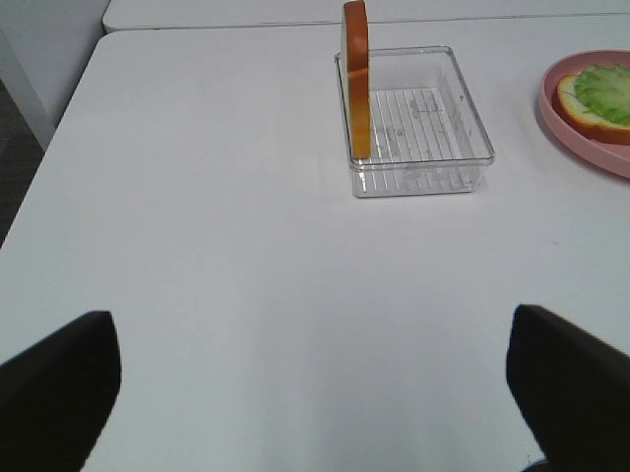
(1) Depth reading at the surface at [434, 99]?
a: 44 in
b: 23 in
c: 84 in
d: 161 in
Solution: b
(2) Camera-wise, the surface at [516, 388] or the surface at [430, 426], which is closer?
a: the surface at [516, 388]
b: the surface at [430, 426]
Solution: a
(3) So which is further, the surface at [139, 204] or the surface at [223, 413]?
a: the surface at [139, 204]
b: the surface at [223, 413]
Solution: a
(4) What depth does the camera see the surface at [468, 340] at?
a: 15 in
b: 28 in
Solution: a
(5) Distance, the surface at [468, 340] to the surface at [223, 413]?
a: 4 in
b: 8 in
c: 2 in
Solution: b
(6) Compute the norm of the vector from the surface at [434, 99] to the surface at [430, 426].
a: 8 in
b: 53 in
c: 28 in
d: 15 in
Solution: d
